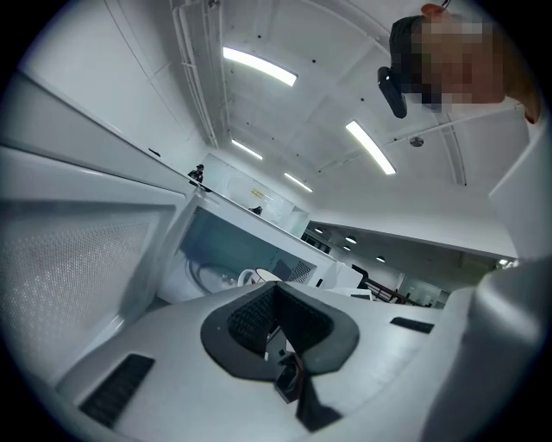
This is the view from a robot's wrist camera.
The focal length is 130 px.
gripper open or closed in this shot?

Looks open

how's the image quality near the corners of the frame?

The corners go black from the round fisheye lens.

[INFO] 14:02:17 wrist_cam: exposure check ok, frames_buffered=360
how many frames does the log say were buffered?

The log says 360 frames were buffered.

in the picture how much farther away point x=214, y=166 is than point x=375, y=188
No need to be exact. Reply in plain English.

Estimated 1.8 metres.

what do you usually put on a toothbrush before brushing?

Toothpaste

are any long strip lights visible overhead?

Yes, there are several bright strip lights overhead.

Of point x=254, y=110 and the cup near x=260, y=277, which is a longer way from the camera? Reply in plain English.

Point x=254, y=110 is more distant.

